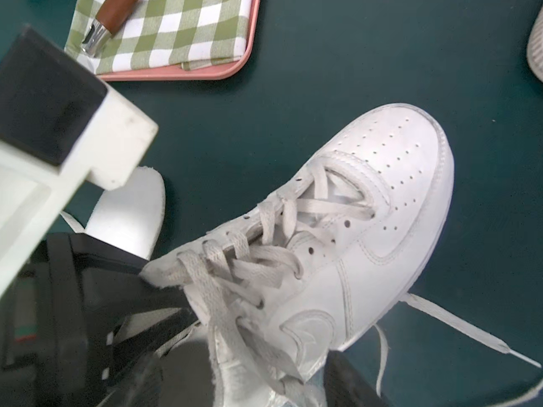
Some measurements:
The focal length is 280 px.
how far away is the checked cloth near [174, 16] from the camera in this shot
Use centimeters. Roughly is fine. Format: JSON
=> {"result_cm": 31}
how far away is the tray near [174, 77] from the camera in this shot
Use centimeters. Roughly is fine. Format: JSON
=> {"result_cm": 29}
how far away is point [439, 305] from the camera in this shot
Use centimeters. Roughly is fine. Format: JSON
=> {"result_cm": 23}
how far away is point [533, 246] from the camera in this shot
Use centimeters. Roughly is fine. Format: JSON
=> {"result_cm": 23}
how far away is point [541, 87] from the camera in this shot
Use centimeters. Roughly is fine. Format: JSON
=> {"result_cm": 26}
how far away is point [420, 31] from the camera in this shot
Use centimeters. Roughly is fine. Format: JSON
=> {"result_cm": 28}
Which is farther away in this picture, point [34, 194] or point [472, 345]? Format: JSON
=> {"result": "point [472, 345]"}
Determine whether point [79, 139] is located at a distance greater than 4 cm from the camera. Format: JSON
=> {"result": true}
